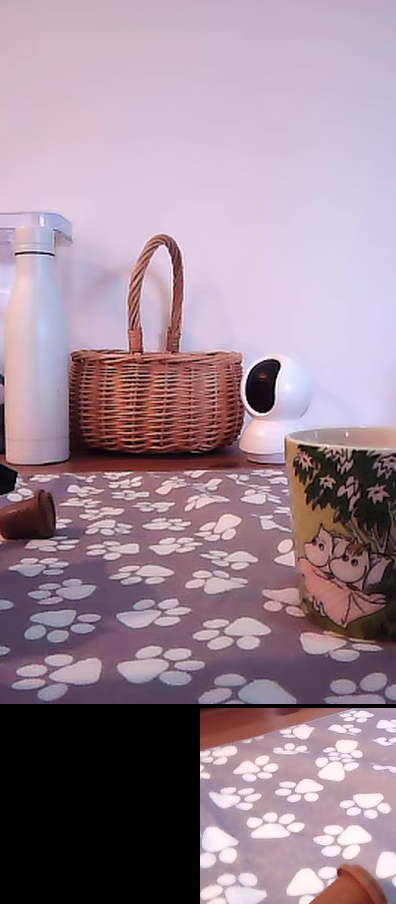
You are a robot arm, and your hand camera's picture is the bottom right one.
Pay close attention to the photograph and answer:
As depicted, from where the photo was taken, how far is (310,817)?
0.269 metres

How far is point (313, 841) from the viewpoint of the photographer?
24.7cm

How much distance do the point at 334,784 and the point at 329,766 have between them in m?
0.021

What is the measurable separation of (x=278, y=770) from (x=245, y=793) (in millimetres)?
38

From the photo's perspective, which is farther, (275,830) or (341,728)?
(341,728)

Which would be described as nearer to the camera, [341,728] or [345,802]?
[345,802]

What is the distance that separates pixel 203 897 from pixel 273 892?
0.111 ft

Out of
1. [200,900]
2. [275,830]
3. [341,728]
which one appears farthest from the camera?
[341,728]

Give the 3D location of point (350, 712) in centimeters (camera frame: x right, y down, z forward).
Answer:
(5.3, -9.5, 42.5)

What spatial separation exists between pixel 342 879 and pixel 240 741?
0.716 ft

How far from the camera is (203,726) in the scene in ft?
1.359

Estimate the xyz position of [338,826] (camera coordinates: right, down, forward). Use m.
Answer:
(0.025, 0.012, 0.258)

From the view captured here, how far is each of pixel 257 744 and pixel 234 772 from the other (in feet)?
0.162

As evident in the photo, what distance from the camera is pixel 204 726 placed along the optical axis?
1.359 ft

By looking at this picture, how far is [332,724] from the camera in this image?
401mm

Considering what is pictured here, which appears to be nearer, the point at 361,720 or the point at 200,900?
the point at 200,900

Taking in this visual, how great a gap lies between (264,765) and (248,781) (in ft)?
0.081

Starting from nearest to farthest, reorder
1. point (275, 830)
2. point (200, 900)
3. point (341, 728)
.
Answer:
point (200, 900)
point (275, 830)
point (341, 728)

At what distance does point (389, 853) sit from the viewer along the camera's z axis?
0.232m

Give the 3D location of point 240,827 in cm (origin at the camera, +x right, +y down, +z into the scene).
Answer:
(-3.4, 1.3, 26.4)

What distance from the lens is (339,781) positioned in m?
0.304

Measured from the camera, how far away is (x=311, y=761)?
327 mm

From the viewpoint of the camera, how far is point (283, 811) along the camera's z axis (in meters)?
0.277
